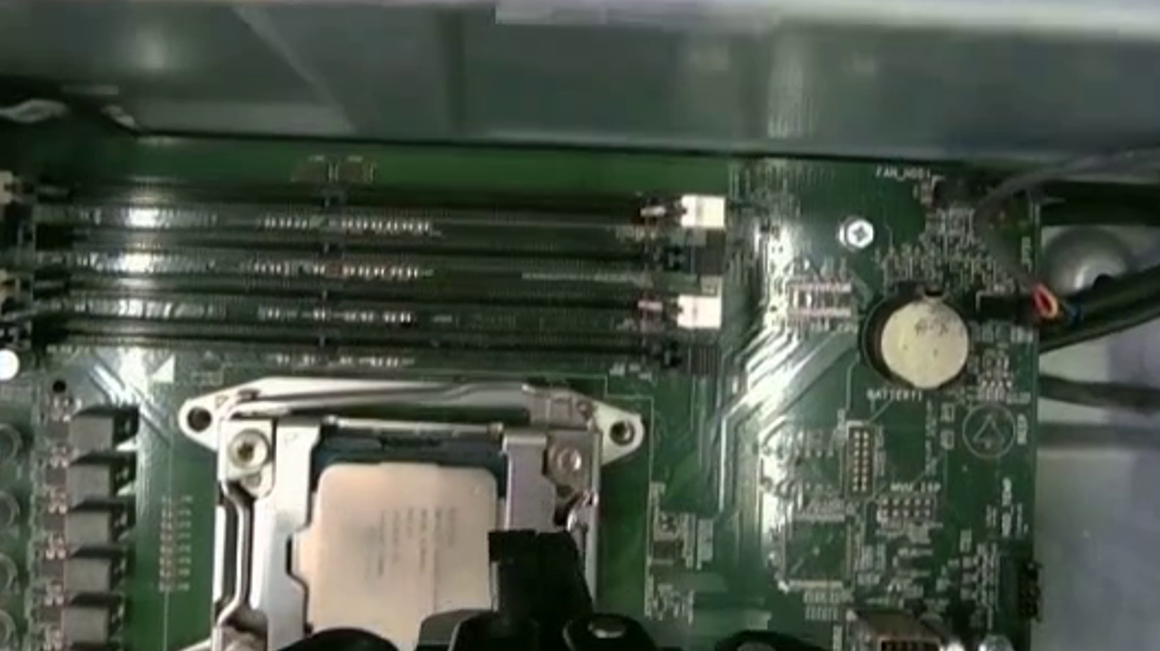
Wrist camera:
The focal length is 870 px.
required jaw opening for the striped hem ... not in this picture
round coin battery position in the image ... (919, 340)
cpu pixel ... (402, 533)
